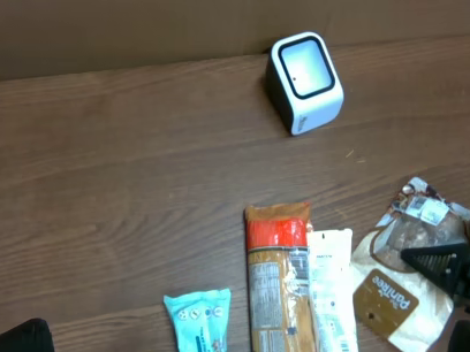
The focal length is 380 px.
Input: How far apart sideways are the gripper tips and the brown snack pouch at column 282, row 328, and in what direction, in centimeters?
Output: I need to move sideways to line up with the brown snack pouch at column 282, row 328, and the move is 5 centimeters to the right.
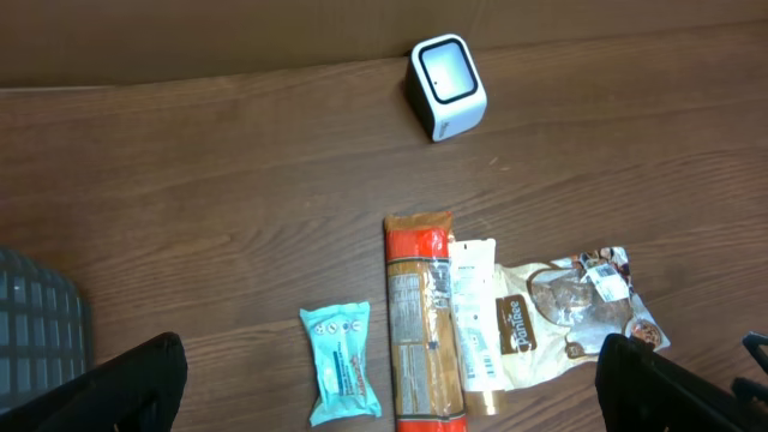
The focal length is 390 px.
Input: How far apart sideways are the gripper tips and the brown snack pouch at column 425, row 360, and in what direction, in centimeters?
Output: I need to move sideways to line up with the brown snack pouch at column 425, row 360, and the move is 5 centimeters to the right.
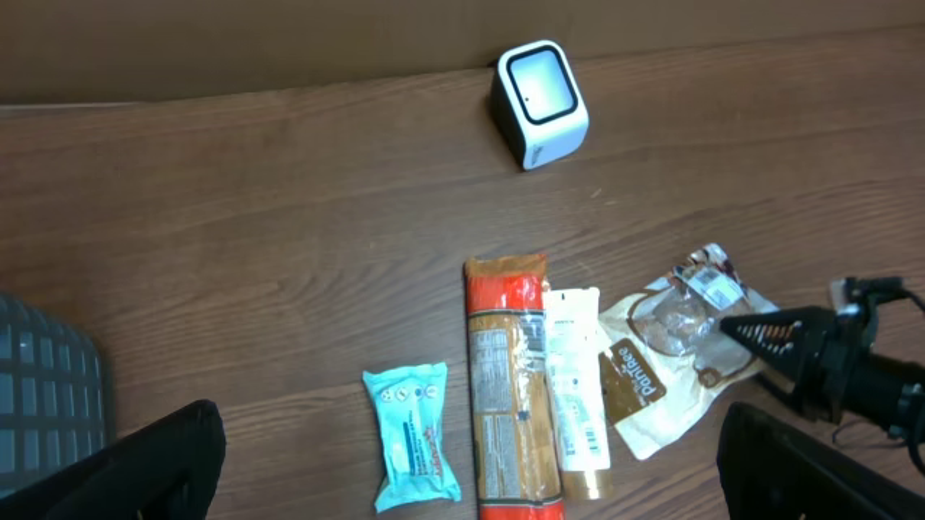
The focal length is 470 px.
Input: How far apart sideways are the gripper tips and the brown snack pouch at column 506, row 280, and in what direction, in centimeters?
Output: I need to move sideways to line up with the brown snack pouch at column 506, row 280, and the move is 4 centimeters to the right.
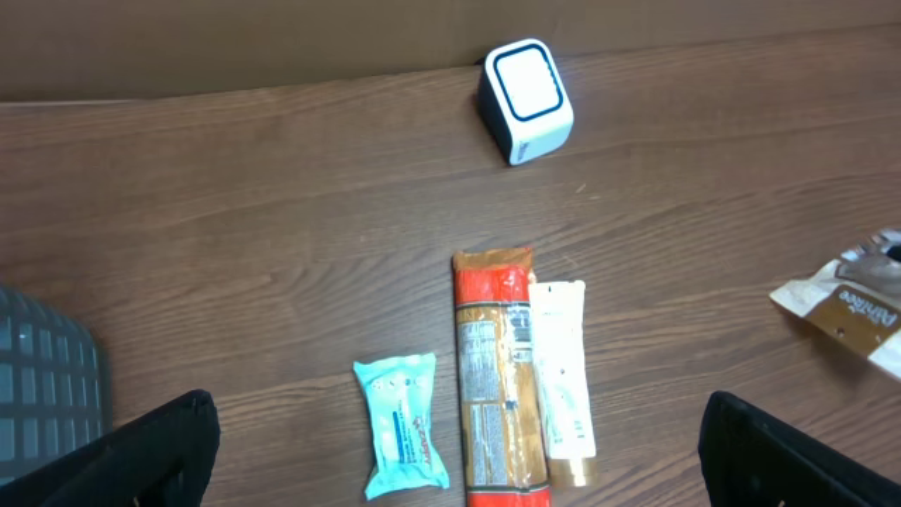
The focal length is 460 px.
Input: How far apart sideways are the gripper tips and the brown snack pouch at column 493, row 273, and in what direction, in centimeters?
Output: I need to move sideways to line up with the brown snack pouch at column 493, row 273, and the move is 4 centimeters to the right.
